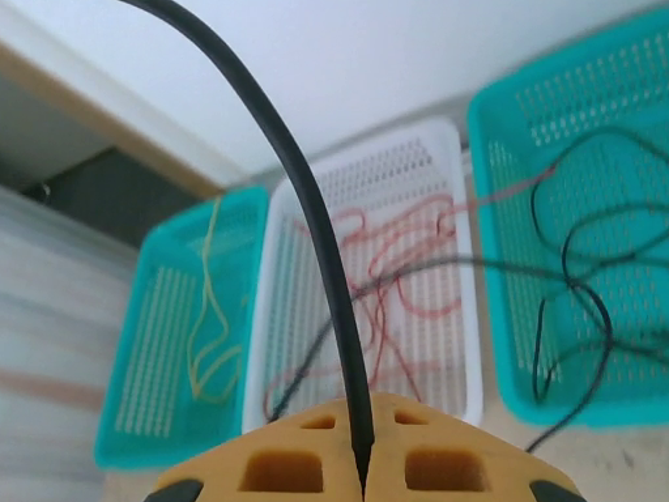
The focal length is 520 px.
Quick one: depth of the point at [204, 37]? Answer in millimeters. 74 millimeters or so.
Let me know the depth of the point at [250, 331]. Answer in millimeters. It's roughly 602 millimeters from the lens.
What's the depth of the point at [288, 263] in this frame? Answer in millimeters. Looks like 653 millimeters.
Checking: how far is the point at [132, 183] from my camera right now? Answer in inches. The depth is 114.6 inches.
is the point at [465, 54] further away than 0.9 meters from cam no
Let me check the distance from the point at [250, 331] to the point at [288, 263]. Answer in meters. It comes to 0.100 meters.
